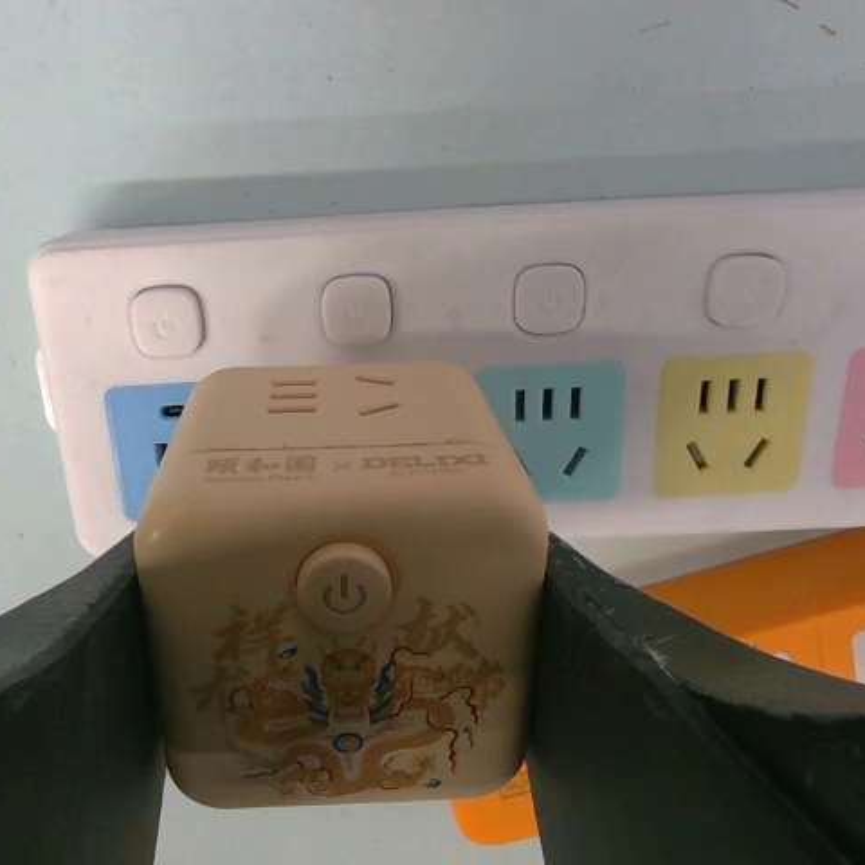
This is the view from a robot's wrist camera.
### Which of the beige cube plug near (343,536) or the white power strip near (810,361) would a right-to-left scan of the image pass over first?
The white power strip

### Suppose the beige cube plug near (343,536) and the white power strip near (810,361) were shifted, keeping their distances from the camera, so it looked straight through both. Which would be in front, the beige cube plug near (343,536) or the white power strip near (810,361)?
The beige cube plug

### Knock the white power strip near (810,361) into the beige cube plug near (343,536): which way does the beige cube plug near (343,536) go on camera, right or left?
Left

